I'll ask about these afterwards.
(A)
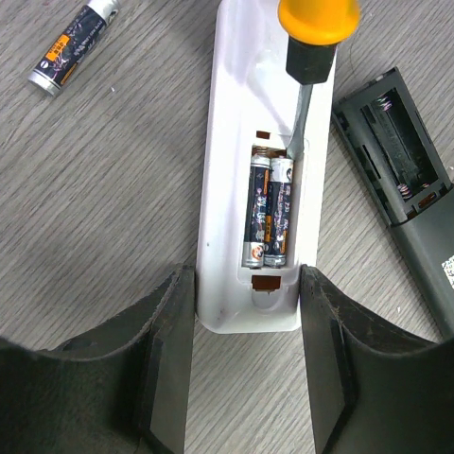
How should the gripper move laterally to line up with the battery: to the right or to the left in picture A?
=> left
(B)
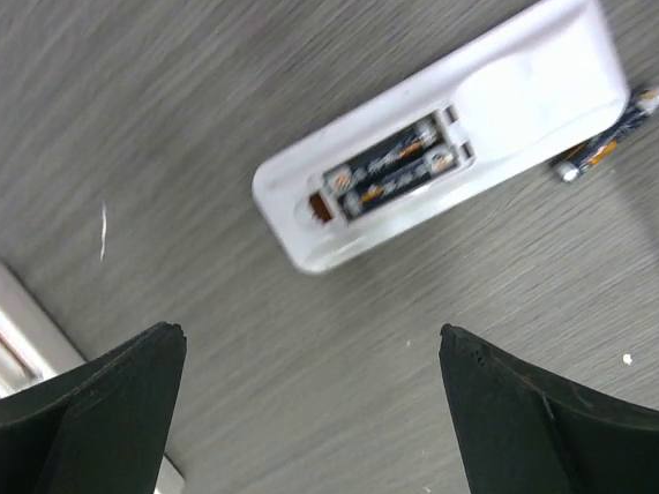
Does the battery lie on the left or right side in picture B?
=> right
